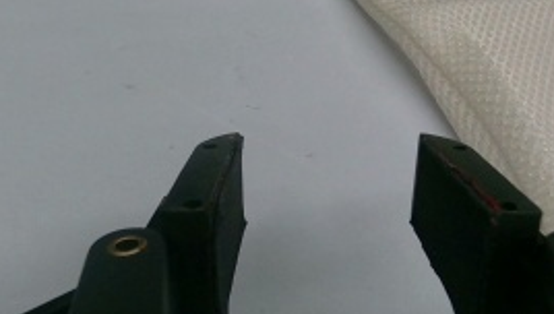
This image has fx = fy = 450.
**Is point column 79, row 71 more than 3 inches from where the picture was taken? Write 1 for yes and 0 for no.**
1

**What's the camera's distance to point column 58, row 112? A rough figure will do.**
7 inches

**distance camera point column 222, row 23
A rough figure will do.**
9 inches

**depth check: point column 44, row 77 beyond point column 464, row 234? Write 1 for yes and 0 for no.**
1

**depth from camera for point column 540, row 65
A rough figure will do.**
8 inches

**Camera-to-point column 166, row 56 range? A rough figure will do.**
8 inches

